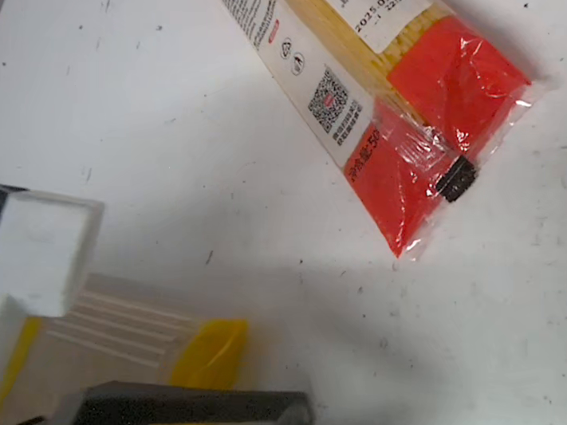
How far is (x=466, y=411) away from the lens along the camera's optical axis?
0.646 feet

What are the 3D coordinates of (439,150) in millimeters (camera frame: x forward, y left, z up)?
(213, -63, 23)

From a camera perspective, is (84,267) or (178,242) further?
(178,242)

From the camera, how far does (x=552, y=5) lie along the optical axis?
0.200 meters

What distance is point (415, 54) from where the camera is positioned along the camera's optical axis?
8.58 inches

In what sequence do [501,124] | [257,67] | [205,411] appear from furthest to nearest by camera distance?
1. [257,67]
2. [205,411]
3. [501,124]

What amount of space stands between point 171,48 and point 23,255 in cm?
26.7

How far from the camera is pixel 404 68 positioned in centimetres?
22.1

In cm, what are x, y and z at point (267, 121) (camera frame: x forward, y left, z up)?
(31.8, 0.7, 4.9)

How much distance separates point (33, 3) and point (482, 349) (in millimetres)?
586

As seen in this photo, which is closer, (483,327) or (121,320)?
(483,327)

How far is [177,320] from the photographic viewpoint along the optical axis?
0.302 meters

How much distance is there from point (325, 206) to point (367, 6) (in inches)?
3.62

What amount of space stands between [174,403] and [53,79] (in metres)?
0.379

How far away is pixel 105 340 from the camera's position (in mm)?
329

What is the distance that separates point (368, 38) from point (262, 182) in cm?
10.2

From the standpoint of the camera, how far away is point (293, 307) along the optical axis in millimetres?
272

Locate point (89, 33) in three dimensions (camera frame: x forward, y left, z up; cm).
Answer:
(51.3, 15.5, 14.5)

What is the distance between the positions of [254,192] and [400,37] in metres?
0.122

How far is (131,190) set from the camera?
397 mm

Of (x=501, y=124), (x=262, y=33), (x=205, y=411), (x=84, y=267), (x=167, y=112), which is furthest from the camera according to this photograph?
(x=167, y=112)

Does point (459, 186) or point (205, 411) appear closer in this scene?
point (459, 186)

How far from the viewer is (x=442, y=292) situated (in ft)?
0.702
